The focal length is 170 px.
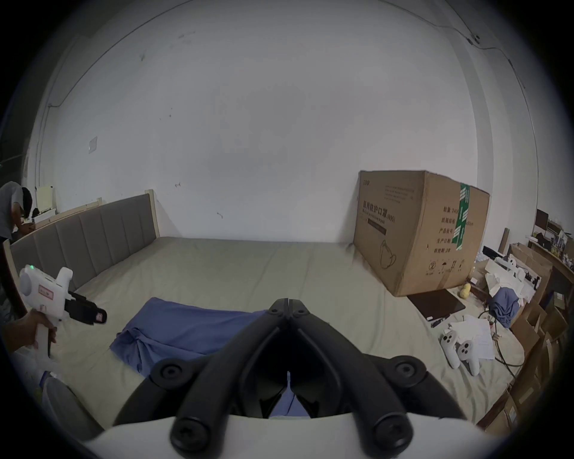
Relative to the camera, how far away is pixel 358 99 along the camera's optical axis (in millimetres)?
838

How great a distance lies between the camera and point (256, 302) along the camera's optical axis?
554 mm

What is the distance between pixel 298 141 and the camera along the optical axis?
3.138ft

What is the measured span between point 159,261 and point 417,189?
1.24 meters

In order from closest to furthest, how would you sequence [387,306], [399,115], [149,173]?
1. [387,306]
2. [399,115]
3. [149,173]

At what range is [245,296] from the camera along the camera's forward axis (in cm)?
57.8

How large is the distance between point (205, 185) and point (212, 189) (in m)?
0.06

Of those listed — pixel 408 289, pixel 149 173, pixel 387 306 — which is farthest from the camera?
pixel 149 173

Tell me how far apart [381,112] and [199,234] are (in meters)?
1.55

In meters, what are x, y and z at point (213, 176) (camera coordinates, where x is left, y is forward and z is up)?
(0.491, 1.031, 0.356)

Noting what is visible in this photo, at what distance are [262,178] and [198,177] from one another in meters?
0.46

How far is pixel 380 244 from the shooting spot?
74.7 centimetres

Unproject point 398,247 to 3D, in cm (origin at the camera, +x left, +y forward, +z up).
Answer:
(-45.2, 59.5, -7.3)

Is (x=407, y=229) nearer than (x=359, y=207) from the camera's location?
Yes

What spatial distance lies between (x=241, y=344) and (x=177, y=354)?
1.490 feet

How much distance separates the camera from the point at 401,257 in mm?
563

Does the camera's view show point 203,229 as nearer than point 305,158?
No

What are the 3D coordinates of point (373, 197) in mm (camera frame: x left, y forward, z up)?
(-472, 842, 176)

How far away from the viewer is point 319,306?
0.54 meters

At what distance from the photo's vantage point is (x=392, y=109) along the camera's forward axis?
0.83 m

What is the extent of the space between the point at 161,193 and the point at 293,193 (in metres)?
1.00

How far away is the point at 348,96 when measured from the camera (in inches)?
33.04

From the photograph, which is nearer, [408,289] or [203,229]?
[408,289]
